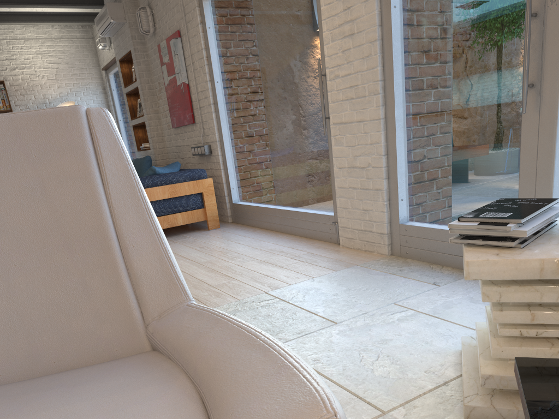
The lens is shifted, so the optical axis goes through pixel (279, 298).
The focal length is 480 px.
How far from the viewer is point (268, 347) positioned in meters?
0.84

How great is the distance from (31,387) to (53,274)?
26 cm

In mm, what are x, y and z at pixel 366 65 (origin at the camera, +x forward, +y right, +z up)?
(2962, 542, 1451)

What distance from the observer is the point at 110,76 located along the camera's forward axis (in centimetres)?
821

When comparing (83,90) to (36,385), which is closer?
(36,385)

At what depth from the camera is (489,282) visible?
1340 mm

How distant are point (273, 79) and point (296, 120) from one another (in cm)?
47

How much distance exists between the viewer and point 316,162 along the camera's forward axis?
151 inches

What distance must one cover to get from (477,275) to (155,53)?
596 cm

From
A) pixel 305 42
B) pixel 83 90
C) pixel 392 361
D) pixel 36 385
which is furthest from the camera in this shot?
pixel 83 90

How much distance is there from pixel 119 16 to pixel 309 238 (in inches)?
167

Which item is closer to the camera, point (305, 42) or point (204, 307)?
point (204, 307)

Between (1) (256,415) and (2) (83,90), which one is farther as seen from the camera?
(2) (83,90)

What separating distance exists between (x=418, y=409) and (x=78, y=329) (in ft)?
3.38

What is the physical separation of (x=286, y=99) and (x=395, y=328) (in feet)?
8.56

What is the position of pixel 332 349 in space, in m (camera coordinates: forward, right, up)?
(1.99, 0.22, -0.22)

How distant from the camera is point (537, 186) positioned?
2.27 metres

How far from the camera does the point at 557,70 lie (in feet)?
6.77

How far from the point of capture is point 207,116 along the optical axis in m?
5.13

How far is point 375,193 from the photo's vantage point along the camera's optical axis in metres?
3.20

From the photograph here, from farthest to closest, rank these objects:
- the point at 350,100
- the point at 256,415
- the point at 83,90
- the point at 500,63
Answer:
the point at 83,90
the point at 350,100
the point at 500,63
the point at 256,415

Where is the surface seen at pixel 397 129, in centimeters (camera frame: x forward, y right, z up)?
(295, 73, 105)

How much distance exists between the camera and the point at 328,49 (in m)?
3.22
